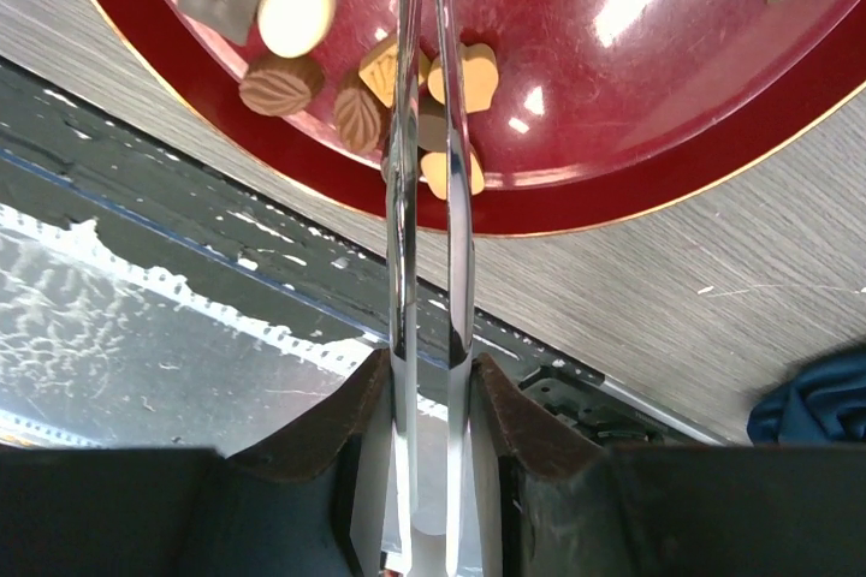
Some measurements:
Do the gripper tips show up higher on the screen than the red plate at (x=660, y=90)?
no
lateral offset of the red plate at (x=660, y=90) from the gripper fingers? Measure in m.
right: 0.094 m
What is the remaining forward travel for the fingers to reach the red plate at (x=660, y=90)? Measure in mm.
about 118 mm
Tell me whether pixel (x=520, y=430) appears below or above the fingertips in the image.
below
